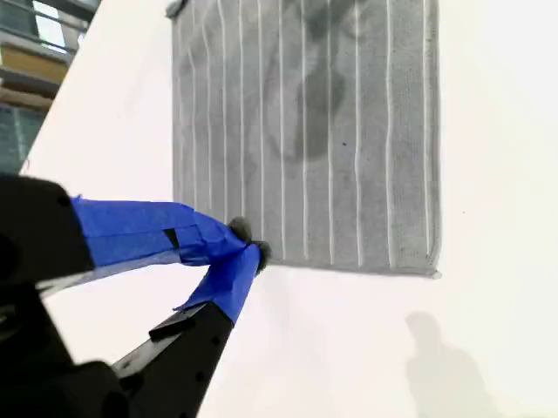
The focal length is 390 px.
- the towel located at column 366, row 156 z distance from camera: 28.2 cm
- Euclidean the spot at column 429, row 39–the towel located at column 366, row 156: 8.6 cm
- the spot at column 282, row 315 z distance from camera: 32.8 cm
